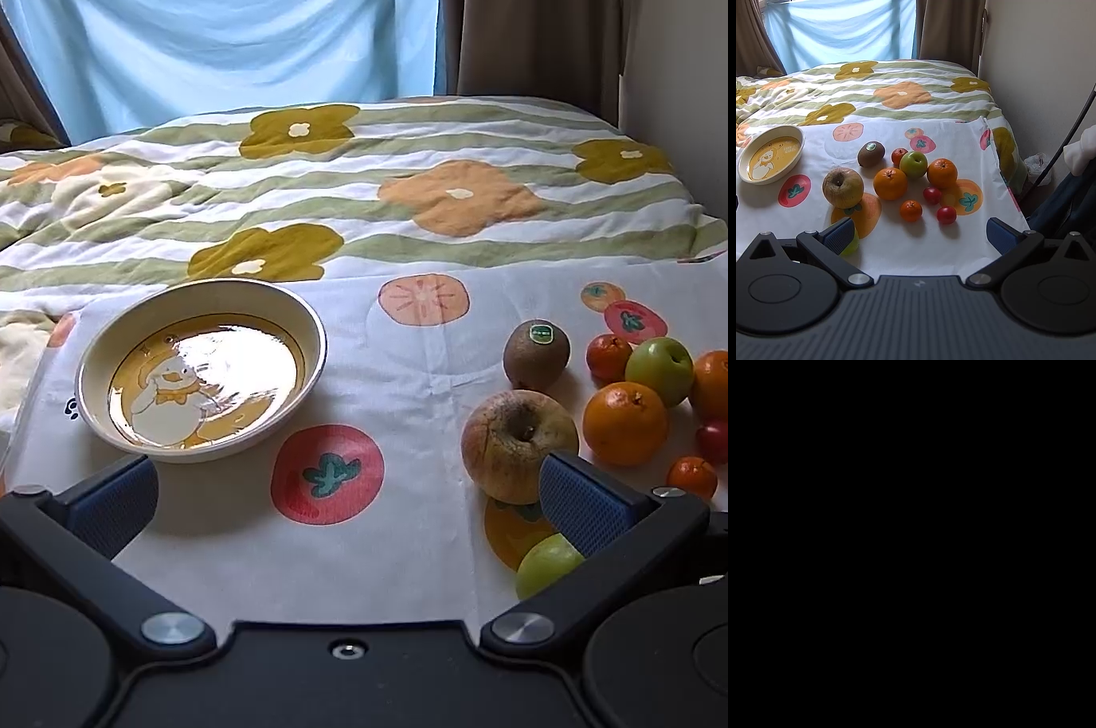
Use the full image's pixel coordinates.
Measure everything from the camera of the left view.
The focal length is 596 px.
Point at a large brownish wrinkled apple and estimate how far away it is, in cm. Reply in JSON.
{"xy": [519, 444], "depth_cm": 32.9}
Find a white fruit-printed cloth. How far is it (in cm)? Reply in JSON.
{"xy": [423, 536], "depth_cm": 34.5}
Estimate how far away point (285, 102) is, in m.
1.67
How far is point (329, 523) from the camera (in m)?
0.36
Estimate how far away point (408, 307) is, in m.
0.52
